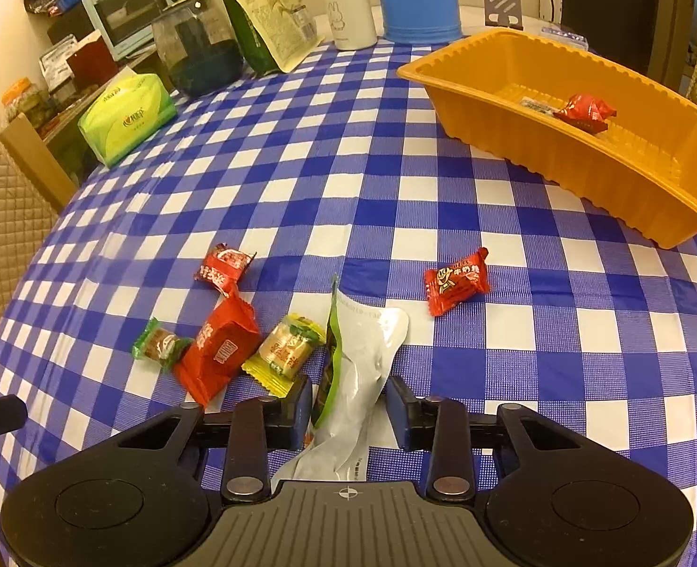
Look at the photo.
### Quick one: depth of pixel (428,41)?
Approx. 0.438 meters

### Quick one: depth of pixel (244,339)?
Approx. 0.179 meters

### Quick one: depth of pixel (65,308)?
Approx. 0.256 meters

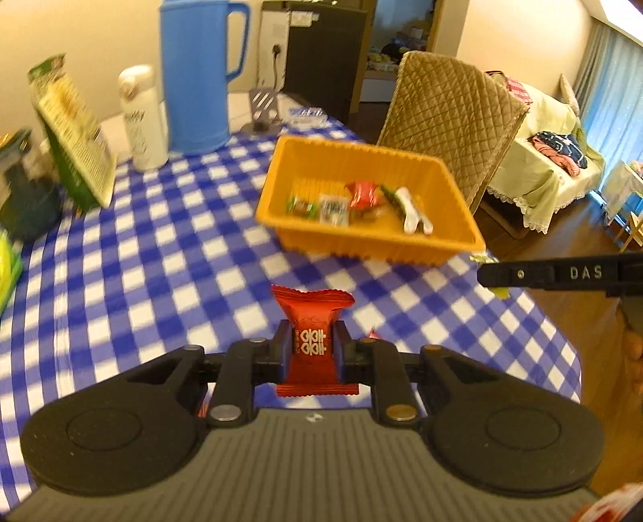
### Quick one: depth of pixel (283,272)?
Approx. 0.346 meters

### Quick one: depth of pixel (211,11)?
Approx. 0.340 meters

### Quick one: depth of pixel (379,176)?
Approx. 0.472 meters

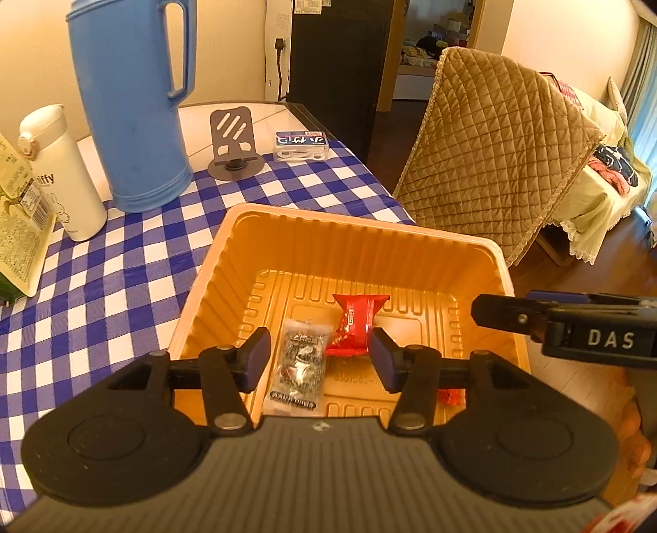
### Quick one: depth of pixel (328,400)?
Approx. 0.236 meters

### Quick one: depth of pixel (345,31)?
Approx. 0.650 meters

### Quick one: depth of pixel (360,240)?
Approx. 0.287 meters

